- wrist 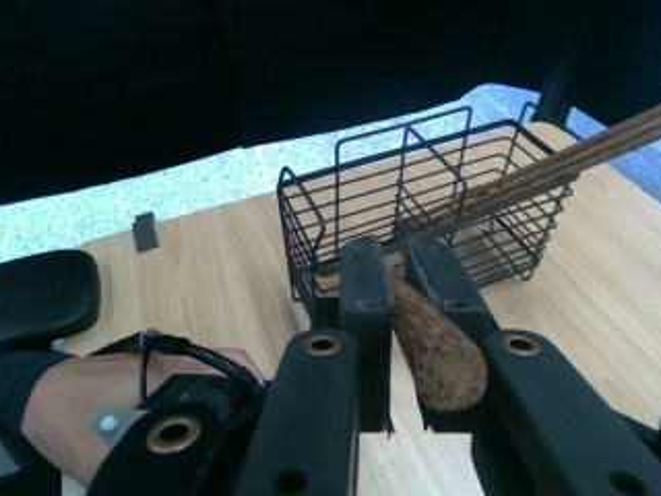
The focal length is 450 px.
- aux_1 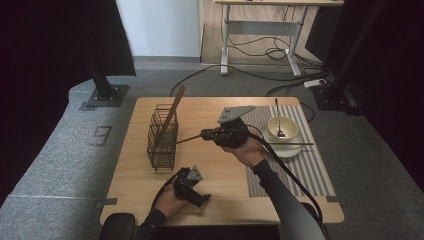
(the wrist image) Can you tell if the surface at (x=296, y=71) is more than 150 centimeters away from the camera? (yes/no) no
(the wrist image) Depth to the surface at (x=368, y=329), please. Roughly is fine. about 8 centimeters
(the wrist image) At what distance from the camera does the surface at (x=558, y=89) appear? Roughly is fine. about 140 centimeters
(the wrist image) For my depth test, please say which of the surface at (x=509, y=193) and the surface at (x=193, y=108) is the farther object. the surface at (x=193, y=108)
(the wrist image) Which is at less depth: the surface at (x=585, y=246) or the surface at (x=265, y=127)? the surface at (x=585, y=246)
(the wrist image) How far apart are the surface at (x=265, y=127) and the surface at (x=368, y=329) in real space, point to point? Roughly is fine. about 128 centimeters
